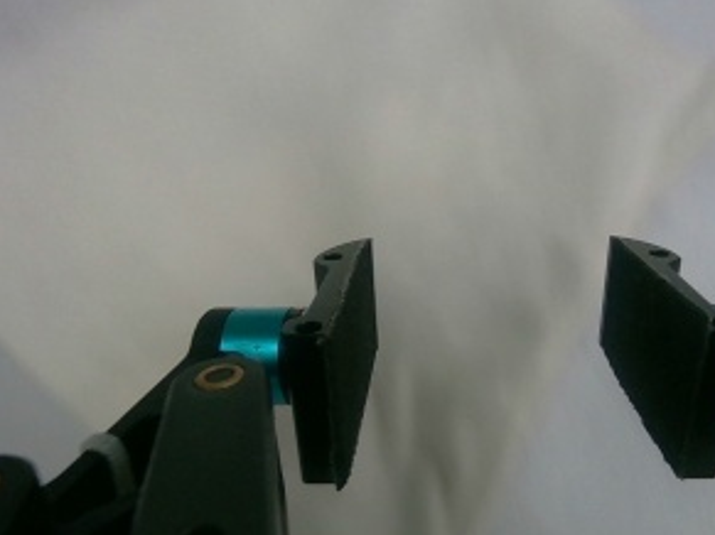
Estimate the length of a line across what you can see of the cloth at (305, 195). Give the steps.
Actual size ≈ 20.3 cm
Edges: (43, 35), (568, 357)
Size in the image = √((568 − 43)² + (357 − 35)²) = 616 px
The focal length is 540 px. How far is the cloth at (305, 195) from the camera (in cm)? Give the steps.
Distance from the camera = focal length × actual size / size in the image = 540 × 20.3 / 616 = 17.8 cm
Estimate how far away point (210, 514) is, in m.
0.050
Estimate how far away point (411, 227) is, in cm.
16.7
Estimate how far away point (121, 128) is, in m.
0.168
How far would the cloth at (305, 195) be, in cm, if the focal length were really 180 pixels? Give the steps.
Distance from the camera = focal length × actual size / size in the image = 180 × 20.3 / 616 = 5.9 cm
